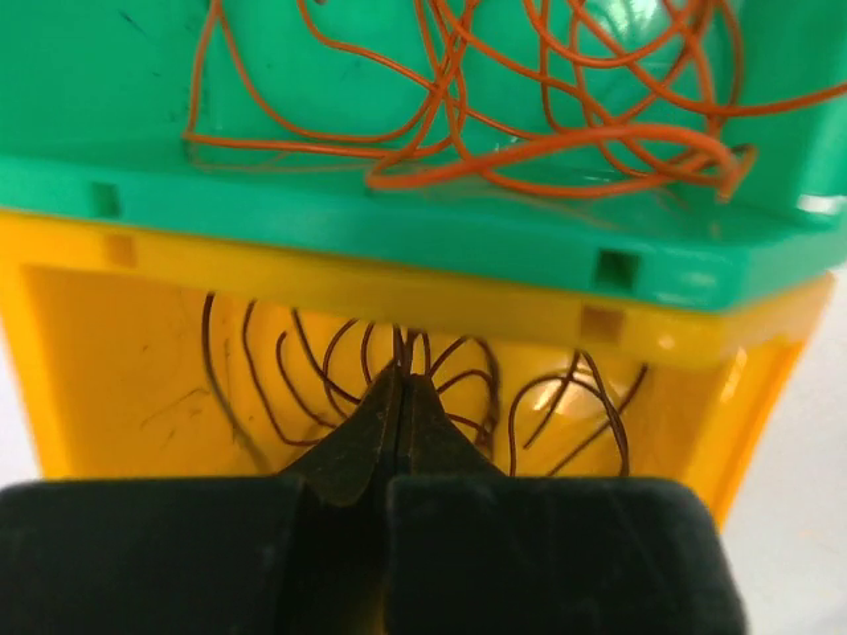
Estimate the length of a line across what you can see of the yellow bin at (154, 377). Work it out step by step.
True size ≈ 16.6 cm
Edges: (10, 342), (772, 403)
Size in the image = sqrt((772 - 10)^2 + (403 - 342)^2) = 764 px
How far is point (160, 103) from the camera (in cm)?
12.4
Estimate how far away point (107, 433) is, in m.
0.131
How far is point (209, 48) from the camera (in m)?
0.137
